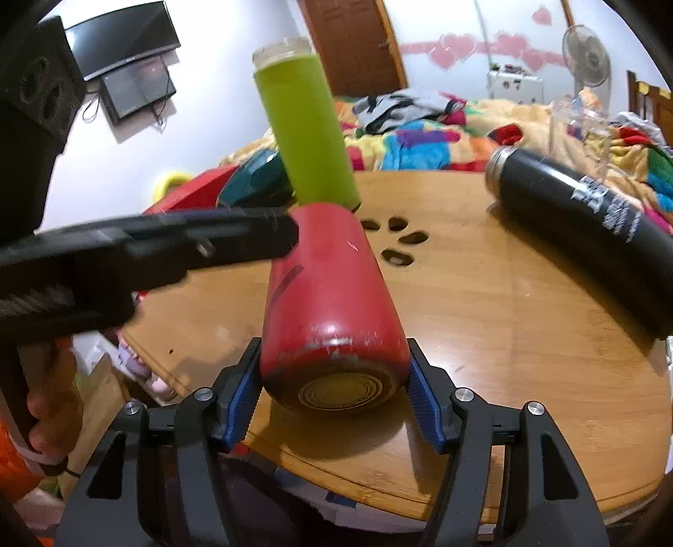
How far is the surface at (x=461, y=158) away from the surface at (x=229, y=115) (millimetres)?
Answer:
1619 millimetres.
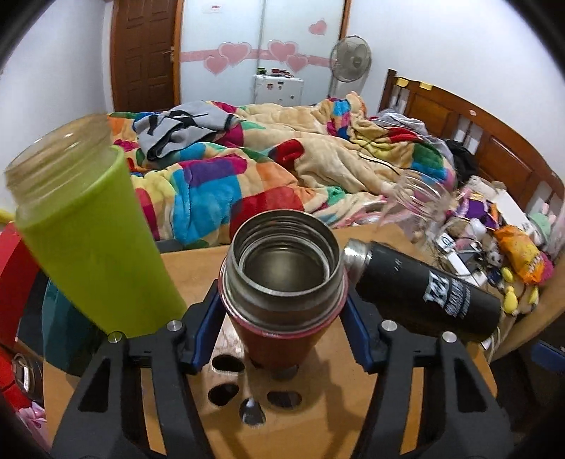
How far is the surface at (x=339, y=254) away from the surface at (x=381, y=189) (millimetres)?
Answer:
564 millimetres.
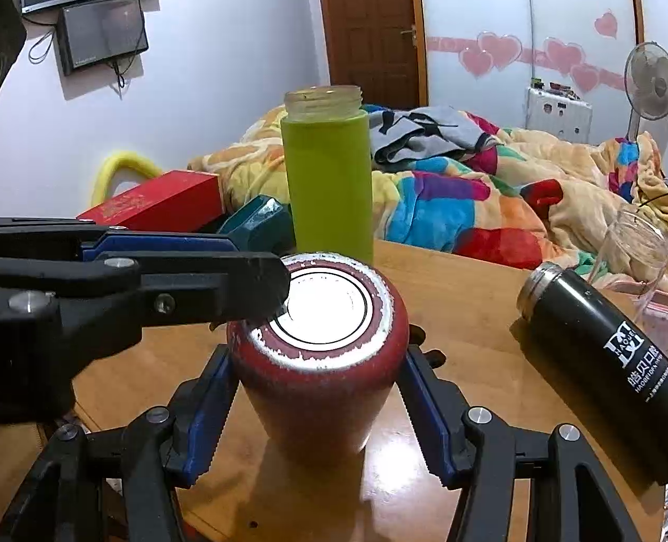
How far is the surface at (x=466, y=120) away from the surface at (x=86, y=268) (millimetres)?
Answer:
972 millimetres.
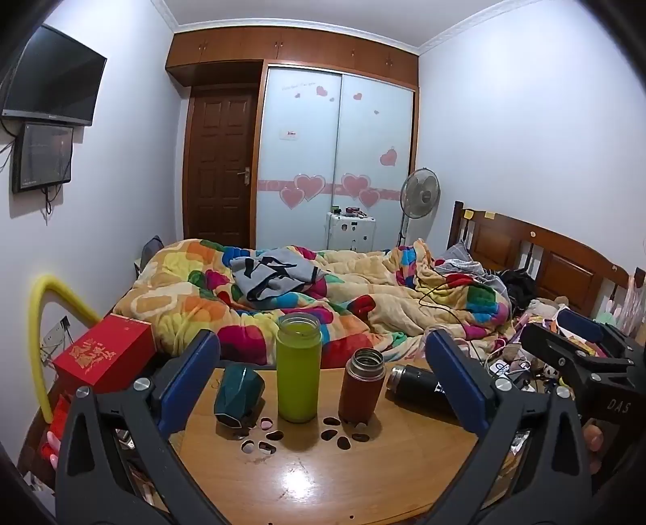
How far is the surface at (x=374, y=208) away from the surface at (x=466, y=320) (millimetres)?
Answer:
1746 millimetres.
